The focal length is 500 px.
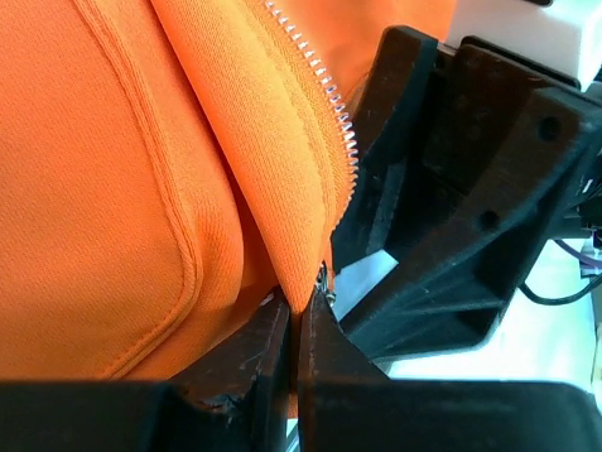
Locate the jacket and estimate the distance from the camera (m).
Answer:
(66,130), 0.122 m

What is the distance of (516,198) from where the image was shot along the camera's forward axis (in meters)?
0.154

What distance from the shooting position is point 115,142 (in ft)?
0.415

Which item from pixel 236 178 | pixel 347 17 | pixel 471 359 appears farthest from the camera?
pixel 471 359

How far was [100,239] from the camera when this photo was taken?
0.122 m

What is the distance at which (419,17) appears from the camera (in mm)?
269

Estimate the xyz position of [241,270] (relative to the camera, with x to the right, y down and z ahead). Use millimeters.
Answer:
(-16, 12, 134)

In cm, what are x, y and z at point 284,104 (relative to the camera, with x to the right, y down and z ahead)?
(-0.4, -3.1, 13.0)

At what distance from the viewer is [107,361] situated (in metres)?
0.123

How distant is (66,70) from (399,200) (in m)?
0.136

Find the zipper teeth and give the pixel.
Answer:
[330, 89]

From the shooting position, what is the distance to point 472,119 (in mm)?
179

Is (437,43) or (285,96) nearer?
(285,96)

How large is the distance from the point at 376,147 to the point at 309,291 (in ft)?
0.259

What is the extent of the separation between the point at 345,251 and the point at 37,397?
0.176m

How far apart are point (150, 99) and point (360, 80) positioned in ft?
0.427

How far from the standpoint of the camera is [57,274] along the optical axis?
0.116m

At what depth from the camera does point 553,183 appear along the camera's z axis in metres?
0.154

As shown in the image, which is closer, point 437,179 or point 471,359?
point 437,179
